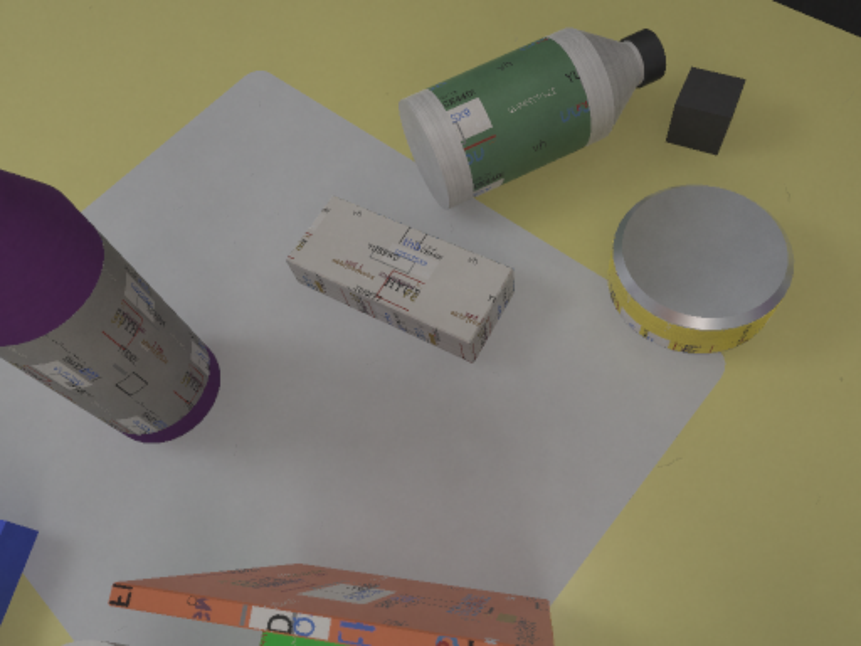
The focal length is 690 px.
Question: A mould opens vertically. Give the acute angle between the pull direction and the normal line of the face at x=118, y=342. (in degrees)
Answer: 90

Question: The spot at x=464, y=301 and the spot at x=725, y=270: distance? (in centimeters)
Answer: 12.6

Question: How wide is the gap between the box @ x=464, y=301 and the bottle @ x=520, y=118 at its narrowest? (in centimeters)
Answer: 2.2

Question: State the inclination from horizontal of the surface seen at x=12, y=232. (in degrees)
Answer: 65

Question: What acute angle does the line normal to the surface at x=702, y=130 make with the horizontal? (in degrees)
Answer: 0

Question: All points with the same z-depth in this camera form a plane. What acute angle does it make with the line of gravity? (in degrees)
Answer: 61

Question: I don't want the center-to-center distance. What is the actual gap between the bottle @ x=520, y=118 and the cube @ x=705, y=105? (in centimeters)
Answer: 1.2

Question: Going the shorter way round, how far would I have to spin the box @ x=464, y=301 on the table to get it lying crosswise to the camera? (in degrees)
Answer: 30

